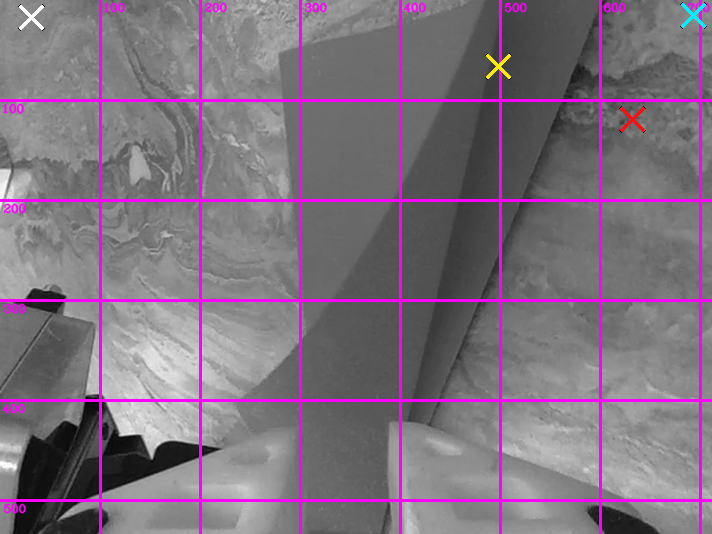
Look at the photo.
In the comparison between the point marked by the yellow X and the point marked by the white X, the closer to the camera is the point marked by the yellow X.
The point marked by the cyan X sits 9.1 centimeters from the camera.
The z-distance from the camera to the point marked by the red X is 10.0 centimeters.
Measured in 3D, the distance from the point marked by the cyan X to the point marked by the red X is 1.9 centimeters.
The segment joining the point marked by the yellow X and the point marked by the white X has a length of 32.5 centimeters.
